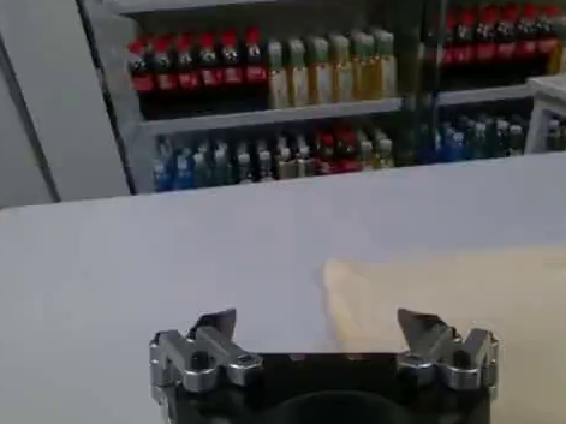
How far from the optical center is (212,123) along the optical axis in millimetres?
1307

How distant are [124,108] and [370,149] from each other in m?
0.829

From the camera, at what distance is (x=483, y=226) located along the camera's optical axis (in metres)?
0.454

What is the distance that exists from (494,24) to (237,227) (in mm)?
1249

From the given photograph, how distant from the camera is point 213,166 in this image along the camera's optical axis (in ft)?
4.571

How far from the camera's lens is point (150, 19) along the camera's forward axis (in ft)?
4.800

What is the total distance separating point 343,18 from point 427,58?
0.472m

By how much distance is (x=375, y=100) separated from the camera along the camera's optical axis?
134.0 centimetres

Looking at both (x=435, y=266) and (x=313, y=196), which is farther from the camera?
(x=313, y=196)

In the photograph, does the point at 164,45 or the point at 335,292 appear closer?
the point at 335,292

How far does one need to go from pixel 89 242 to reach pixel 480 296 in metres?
0.445

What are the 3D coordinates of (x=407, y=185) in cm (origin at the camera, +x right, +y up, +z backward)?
(18.0, 3.8, -56.8)

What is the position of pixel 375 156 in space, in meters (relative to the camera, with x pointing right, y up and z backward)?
(0.334, 0.199, -1.427)

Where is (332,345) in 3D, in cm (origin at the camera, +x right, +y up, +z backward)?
(4.0, -10.7, -31.6)

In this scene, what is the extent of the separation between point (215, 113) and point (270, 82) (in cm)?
20.6

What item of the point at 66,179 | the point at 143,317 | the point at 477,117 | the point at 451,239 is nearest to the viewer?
the point at 143,317

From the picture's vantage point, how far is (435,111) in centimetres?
126.6

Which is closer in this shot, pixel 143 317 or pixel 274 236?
pixel 143 317

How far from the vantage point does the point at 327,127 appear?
149.6cm

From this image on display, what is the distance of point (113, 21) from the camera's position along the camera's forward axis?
1.227m

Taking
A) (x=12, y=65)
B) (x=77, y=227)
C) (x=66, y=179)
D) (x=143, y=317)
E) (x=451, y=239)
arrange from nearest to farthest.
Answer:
(x=143, y=317) → (x=451, y=239) → (x=77, y=227) → (x=12, y=65) → (x=66, y=179)

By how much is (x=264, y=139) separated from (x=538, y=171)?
43.21 inches

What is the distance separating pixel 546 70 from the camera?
1351 millimetres
